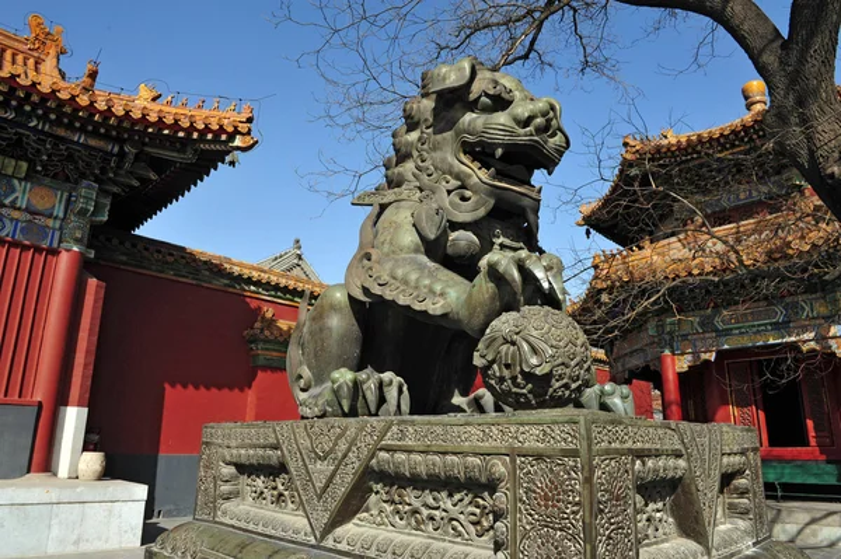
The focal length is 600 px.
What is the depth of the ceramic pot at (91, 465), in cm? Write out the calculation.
Opposite edges: (91, 451), (91, 480)
Real size ≈ 32.9 cm
Size in pixels = 480 - 451 = 29 px
Distance from the camera = focal length · real size / size in pixels = 600 · 32.9 / 29 = 680.7 cm
